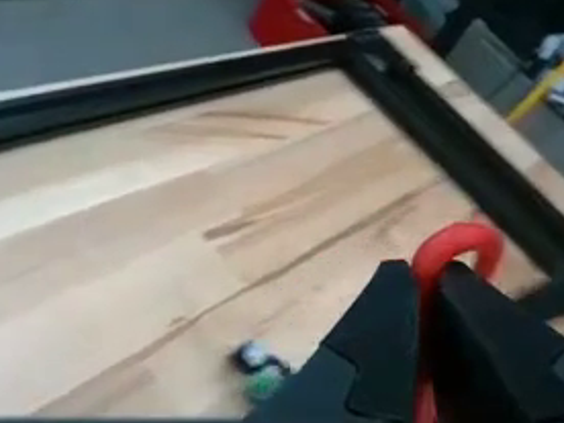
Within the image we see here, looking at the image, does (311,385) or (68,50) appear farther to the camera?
(68,50)

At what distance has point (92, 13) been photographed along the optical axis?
6.247 feet

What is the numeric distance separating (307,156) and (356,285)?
0.12 metres

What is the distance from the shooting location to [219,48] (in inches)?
81.93

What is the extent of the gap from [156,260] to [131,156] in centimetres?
8.0

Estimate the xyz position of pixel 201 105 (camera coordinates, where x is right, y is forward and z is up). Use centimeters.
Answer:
(-5.9, 49.7, 7.9)

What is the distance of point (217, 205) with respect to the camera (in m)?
0.44

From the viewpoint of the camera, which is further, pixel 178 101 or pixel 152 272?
pixel 178 101

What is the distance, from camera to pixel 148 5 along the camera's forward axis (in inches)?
81.35

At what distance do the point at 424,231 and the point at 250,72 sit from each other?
189 millimetres

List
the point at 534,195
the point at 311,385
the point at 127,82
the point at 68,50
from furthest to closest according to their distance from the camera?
the point at 68,50, the point at 534,195, the point at 127,82, the point at 311,385

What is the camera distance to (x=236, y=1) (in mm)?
2336

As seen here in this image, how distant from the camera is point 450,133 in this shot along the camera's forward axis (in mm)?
621

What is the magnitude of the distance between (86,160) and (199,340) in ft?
0.43

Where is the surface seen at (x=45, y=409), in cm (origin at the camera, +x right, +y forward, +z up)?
(-10.3, 30.5, -8.7)

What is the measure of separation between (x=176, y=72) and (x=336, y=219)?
156mm

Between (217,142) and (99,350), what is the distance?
0.626 feet

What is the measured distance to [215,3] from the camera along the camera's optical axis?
2262 millimetres

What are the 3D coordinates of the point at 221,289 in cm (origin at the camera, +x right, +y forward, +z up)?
(-3.4, 39.4, -4.5)

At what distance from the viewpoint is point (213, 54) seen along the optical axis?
6.725 ft

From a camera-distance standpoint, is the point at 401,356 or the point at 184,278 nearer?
the point at 401,356

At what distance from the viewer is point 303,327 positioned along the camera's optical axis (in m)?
0.40

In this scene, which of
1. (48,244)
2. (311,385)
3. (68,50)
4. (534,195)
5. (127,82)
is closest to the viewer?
(311,385)
